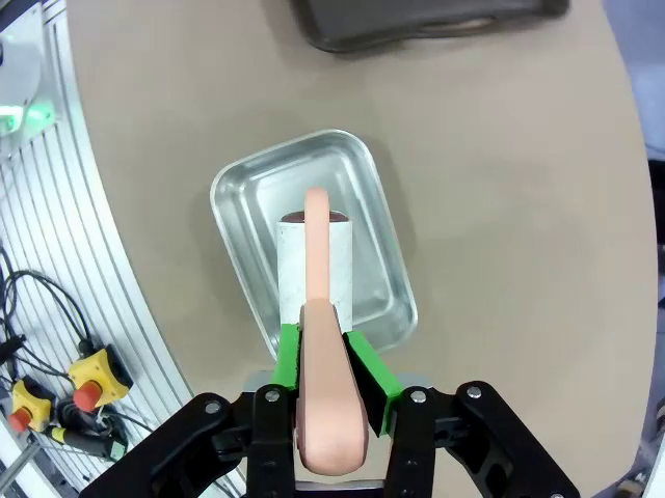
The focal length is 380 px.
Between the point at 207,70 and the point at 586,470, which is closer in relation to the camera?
the point at 207,70

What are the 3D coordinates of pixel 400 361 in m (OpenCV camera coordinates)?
(0.067, 0.109, 0.372)

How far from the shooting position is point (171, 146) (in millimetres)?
319

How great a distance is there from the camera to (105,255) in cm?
48.4

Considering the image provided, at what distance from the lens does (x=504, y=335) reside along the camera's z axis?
372mm

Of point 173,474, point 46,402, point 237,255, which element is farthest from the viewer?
point 46,402

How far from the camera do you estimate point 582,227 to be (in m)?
0.35

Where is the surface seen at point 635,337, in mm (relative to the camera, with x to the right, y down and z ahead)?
(407, 112, 386)

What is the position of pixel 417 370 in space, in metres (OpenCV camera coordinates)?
(0.086, 0.121, 0.376)

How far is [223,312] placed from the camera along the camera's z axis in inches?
13.96

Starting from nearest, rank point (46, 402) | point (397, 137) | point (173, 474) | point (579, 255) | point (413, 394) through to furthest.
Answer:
point (173, 474) → point (413, 394) → point (397, 137) → point (579, 255) → point (46, 402)

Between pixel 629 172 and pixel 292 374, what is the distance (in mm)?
444

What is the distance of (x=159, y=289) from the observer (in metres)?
0.35

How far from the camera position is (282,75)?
31.0cm

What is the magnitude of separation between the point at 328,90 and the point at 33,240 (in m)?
0.53

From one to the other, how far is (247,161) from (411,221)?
159mm

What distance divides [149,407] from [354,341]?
1.835ft

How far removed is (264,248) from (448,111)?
0.21 meters

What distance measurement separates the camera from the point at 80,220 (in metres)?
0.47

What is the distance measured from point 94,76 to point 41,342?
485 millimetres

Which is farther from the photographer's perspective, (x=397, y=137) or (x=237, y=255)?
(x=397, y=137)

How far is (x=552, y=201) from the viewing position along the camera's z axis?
1.126 feet

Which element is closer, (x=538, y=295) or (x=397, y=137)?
(x=397, y=137)
